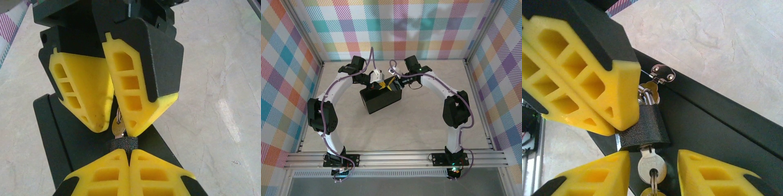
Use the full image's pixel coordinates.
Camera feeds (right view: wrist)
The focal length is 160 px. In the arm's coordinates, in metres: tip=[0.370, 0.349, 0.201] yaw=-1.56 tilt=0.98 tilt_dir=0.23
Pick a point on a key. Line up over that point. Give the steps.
Key: at (651, 166)
Where the gripper would land: (653, 159)
Gap right in the image: about 0.000 m
Gap up in the image: about -0.004 m
Image right, in the arm's axes = (cos(yaw), sin(yaw)) = (cos(-1.56), sin(-1.56)) = (0.011, -1.000)
Image up, in the arm's axes = (-sin(yaw), cos(yaw)) = (1.000, 0.011)
Move = gap right * image right + gap up * image up = 0.000 * (0.011, -1.000) + (-0.004) * (1.000, 0.011) = (-0.004, 0.000) m
Target = tip + move = (0.370, 0.349) + (-0.004, 0.000) = (0.366, 0.349) m
Length of the move = sqrt((-0.004)^2 + 0.000^2) = 0.004 m
Lined up to begin with (within 0.02 m)? 0.004 < 0.02, so yes
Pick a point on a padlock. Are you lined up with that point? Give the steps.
Padlock: at (644, 127)
Where the gripper would land: (653, 159)
Gap right in the image: about -0.002 m
Gap up in the image: about 0.016 m
Image right, in the arm's axes = (cos(yaw), sin(yaw)) = (cos(-1.56), sin(-1.56)) = (0.011, -1.000)
Image up, in the arm's axes = (-sin(yaw), cos(yaw)) = (1.000, 0.011)
Move = gap right * image right + gap up * image up = -0.002 * (0.011, -1.000) + 0.016 * (1.000, 0.011) = (0.016, 0.002) m
Target = tip + move = (0.370, 0.349) + (0.016, 0.002) = (0.386, 0.351) m
Length of the move = sqrt(0.016^2 + 0.002^2) = 0.016 m
Lined up (within 0.02 m)? 0.016 < 0.02, so yes
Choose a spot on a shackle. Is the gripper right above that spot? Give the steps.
Shackle: at (646, 96)
Where the gripper would land: (653, 159)
Gap right in the image: about -0.005 m
Gap up in the image: about 0.042 m
Image right, in the arm's axes = (cos(yaw), sin(yaw)) = (cos(-1.56), sin(-1.56)) = (0.011, -1.000)
Image up, in the arm's axes = (-sin(yaw), cos(yaw)) = (1.000, 0.011)
Move = gap right * image right + gap up * image up = -0.005 * (0.011, -1.000) + 0.042 * (1.000, 0.011) = (0.042, 0.005) m
Target = tip + move = (0.370, 0.349) + (0.042, 0.005) = (0.412, 0.354) m
Length of the move = sqrt(0.042^2 + 0.005^2) = 0.042 m
Lined up (within 0.02 m)? 0.042 >= 0.02, so no
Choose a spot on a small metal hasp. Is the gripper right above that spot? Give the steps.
Small metal hasp: at (662, 73)
Where the gripper would land: (653, 159)
Gap right in the image: about 0.008 m
Gap up in the image: about 0.061 m
Image right, in the arm's axes = (cos(yaw), sin(yaw)) = (cos(-1.56), sin(-1.56)) = (0.011, -1.000)
Image up, in the arm's axes = (-sin(yaw), cos(yaw)) = (1.000, 0.011)
Move = gap right * image right + gap up * image up = 0.008 * (0.011, -1.000) + 0.061 * (1.000, 0.011) = (0.061, -0.007) m
Target = tip + move = (0.370, 0.349) + (0.061, -0.007) = (0.431, 0.342) m
Length of the move = sqrt(0.061^2 + (-0.007)^2) = 0.061 m
Lined up (within 0.02 m)? 0.061 >= 0.02, so no
